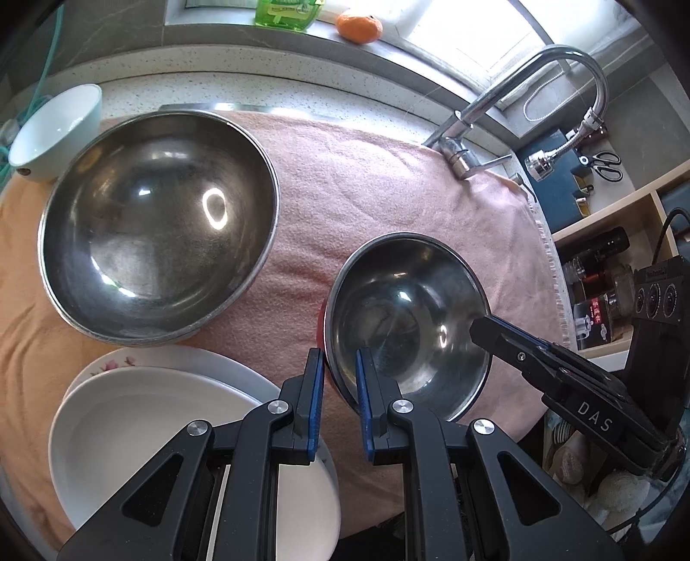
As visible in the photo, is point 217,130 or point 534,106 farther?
point 534,106

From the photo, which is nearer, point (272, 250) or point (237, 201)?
point (237, 201)

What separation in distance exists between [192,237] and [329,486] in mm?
168

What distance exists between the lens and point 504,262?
0.333 meters

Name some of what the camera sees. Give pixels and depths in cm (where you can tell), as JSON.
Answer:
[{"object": "pale blue bowl", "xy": [56, 130]}, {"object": "large steel bowl", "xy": [160, 225], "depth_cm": 13.7}, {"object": "pink towel", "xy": [380, 173], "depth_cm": 27.4}, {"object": "chrome faucet", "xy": [466, 143]}]

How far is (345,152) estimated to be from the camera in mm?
265

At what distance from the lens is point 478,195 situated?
35.2 centimetres

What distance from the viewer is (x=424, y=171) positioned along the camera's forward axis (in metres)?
0.313

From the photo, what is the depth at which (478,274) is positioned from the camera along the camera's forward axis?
29.8 cm

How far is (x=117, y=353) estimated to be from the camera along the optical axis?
0.369 feet

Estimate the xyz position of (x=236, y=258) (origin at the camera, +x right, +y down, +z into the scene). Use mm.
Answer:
(-61, -17, 147)

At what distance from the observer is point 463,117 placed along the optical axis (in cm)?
29.0

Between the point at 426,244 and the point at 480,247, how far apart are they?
0.716 feet

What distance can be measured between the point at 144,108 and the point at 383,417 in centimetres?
40.3

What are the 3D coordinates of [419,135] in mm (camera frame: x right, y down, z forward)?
(143, -273, 408)

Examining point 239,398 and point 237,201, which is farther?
point 237,201

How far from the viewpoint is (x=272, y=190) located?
0.134m

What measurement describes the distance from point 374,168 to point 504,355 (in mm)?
232
